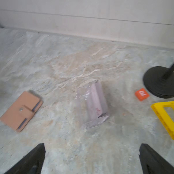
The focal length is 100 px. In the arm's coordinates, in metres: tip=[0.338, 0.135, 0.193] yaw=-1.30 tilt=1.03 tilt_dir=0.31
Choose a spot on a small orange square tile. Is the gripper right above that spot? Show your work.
Small orange square tile: at (141, 94)
Going straight down, the gripper lands at: (96, 155)
Gap right in the image ≈ 0.148 m
Gap up in the image ≈ 0.152 m
Image right, in the arm's axes = (cos(yaw), sin(yaw)) = (cos(-1.30), sin(-1.30)) = (0.267, -0.964)
Image up, in the arm's axes = (-sin(yaw), cos(yaw)) = (0.964, 0.267)
Move = gap right × image right + gap up × image up = 0.148 × (0.267, -0.964) + 0.152 × (0.964, 0.267) = (0.186, -0.102) m
Goal = tip + move = (0.338, 0.135) + (0.186, -0.102) = (0.524, 0.033) m
Length of the move = √(0.186² + (-0.102)²) = 0.212 m
Lined up (within 0.02 m)? 0.212 ≥ 0.02, so no
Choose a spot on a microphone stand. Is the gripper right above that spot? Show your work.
Microphone stand: at (162, 84)
Going straight down, the gripper lands at: (96, 155)
Gap right in the image ≈ 0.223 m
Gap up in the image ≈ 0.185 m
Image right, in the arm's axes = (cos(yaw), sin(yaw)) = (cos(-1.30), sin(-1.30)) = (0.267, -0.964)
Image up, in the arm's axes = (-sin(yaw), cos(yaw)) = (0.964, 0.267)
Move = gap right × image right + gap up × image up = 0.223 × (0.267, -0.964) + 0.185 × (0.964, 0.267) = (0.238, -0.166) m
Goal = tip + move = (0.338, 0.135) + (0.238, -0.166) = (0.576, -0.031) m
Length of the move = √(0.238² + (-0.166)²) = 0.290 m
Lined up (within 0.02 m)? 0.290 ≥ 0.02, so no
